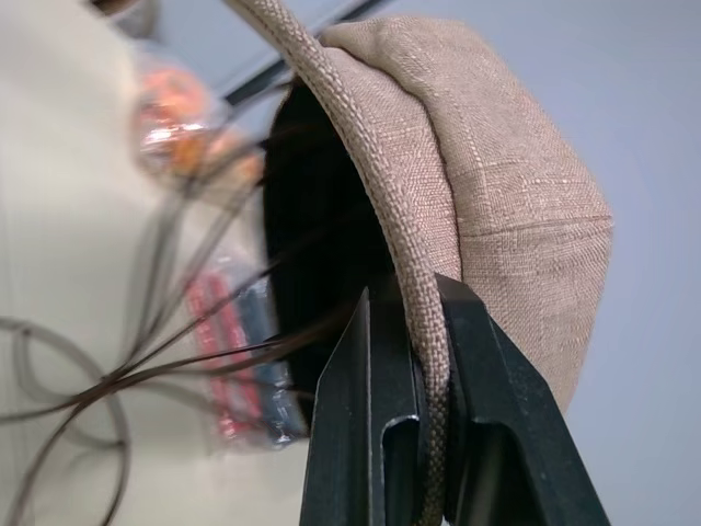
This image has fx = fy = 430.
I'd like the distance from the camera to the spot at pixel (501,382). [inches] I'd estimate 2.4 inches.
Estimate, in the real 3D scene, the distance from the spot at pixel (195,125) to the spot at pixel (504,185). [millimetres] It's about 473 millimetres.
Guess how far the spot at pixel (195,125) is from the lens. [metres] Close to 0.502 metres.
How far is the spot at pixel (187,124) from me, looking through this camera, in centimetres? Roughly 49.6 centimetres.
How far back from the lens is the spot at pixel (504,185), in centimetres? Its depth is about 10.3 centimetres.
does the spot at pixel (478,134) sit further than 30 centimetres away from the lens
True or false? false
